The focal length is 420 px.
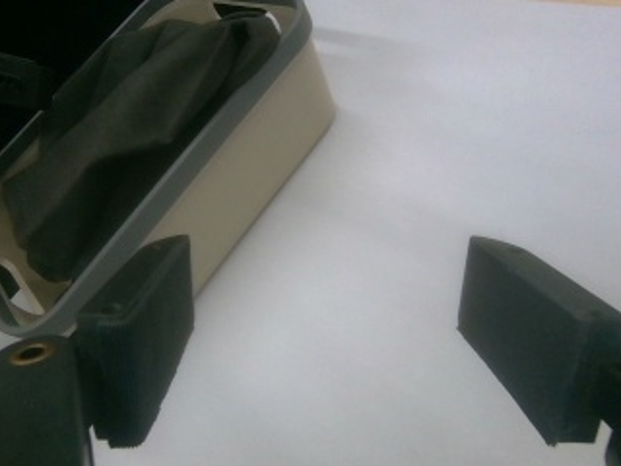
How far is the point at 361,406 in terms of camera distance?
0.222 meters

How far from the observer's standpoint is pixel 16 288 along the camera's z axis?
29.1 centimetres

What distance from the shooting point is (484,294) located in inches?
3.69

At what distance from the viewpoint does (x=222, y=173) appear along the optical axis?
25.7 centimetres

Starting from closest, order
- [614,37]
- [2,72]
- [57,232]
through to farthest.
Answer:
[2,72]
[57,232]
[614,37]

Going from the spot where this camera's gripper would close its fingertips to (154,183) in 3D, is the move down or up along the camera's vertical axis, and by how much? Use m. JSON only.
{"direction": "up", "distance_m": 0.035}

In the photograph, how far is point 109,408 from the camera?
66 mm

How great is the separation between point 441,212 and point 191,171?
0.492 feet

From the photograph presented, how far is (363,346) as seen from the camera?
23.7 cm

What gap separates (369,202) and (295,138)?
0.231 feet

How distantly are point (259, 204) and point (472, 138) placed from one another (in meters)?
0.148

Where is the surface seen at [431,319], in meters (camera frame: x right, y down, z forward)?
(0.065, 0.047, 0.231)

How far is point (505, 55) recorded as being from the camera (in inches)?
11.81

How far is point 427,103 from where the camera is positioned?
30.4cm

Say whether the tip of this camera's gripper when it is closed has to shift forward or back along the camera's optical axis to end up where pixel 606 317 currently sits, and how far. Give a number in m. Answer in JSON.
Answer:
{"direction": "back", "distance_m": 0.045}

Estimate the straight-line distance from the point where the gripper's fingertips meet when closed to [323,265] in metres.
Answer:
0.160

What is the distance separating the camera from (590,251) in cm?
21.9

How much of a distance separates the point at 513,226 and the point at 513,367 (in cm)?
17.5

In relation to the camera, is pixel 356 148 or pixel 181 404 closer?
pixel 181 404

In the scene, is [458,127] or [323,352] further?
[458,127]

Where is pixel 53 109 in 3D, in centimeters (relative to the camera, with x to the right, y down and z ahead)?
(-19.9, -9.5, 31.4)

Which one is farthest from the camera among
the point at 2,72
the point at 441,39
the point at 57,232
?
the point at 441,39

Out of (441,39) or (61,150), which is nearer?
(61,150)

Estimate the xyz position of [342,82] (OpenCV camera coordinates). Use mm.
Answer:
(26, -123, 347)

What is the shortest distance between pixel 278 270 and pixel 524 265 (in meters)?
0.206

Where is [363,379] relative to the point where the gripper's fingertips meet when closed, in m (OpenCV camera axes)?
(0.026, 0.072, 0.115)

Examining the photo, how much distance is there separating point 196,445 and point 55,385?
8.55 inches
